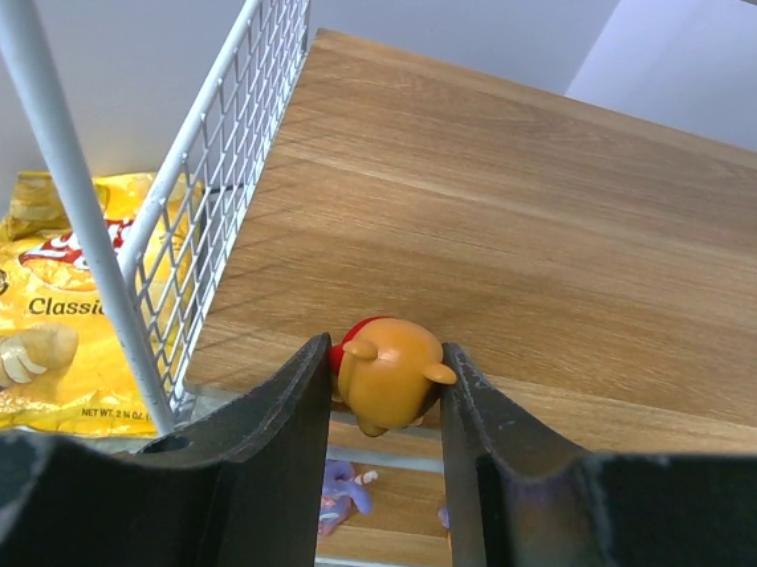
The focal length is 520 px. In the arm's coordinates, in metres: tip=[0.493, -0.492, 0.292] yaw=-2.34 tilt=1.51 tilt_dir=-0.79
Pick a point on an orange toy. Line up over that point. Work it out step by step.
Orange toy: at (387, 366)
Going straight down, the gripper lands at: (389, 352)
Error right in the picture ≈ -0.005 m
Error up in the picture ≈ -0.018 m
Picture right, in the arm's axes = (cos(yaw), sin(yaw)) = (cos(-2.34), sin(-2.34)) = (-0.696, -0.718)
Picture up, in the arm's axes = (-sin(yaw), cos(yaw)) = (0.718, -0.696)
Move = error right × picture right + error up × picture up = -0.005 × (-0.696, -0.718) + (-0.018) × (0.718, -0.696) = (-0.009, 0.016) m
New position = tip + move = (0.493, -0.492) + (-0.009, 0.016) = (0.484, -0.476) m
Length of the move = √((-0.009)² + 0.016²) = 0.018 m
Lined up to begin with (within 0.02 m)? 0.018 < 0.02, so yes
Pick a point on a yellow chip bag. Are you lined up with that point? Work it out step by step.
Yellow chip bag: at (60, 376)
Going straight down, the gripper lands at: (389, 352)
Error right in the picture ≈ -0.173 m
Error up in the picture ≈ 0.079 m, after correcting for the viewing angle (in raw pixels, the point is below the landing spot)
Picture right, in the arm's axes = (cos(yaw), sin(yaw)) = (cos(-2.34), sin(-2.34)) = (-0.696, -0.718)
Picture up, in the arm's axes = (-sin(yaw), cos(yaw)) = (0.718, -0.696)
Move = error right × picture right + error up × picture up = -0.173 × (-0.696, -0.718) + 0.079 × (0.718, -0.696) = (0.177, 0.069) m
New position = tip + move = (0.493, -0.492) + (0.177, 0.069) = (0.670, -0.423) m
Length of the move = √(0.177² + 0.069²) = 0.190 m
Lined up (within 0.02 m)? 0.190 ≥ 0.02, so no
